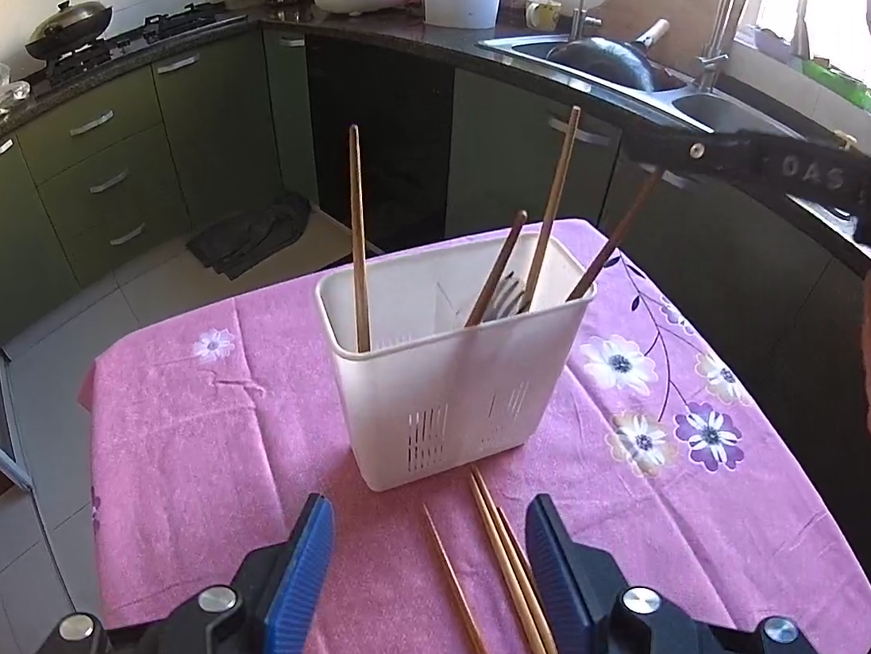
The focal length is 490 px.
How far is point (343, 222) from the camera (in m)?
1.610
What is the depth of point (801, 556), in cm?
30.7
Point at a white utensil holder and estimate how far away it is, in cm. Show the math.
Location: (439, 395)
Opposite edges: (337, 385), (578, 326)
Span in the image = √((578 − 337)² + (385 − 326)²) = 248 px
Real span ≈ 13.4 cm
Distance from the camera = focal length × real span ÷ span in the image = 490 × 13.4 ÷ 248 = 26.5 cm
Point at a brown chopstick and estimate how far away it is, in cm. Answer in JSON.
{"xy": [461, 603], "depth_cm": 29.6}
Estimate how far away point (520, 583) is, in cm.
30.3
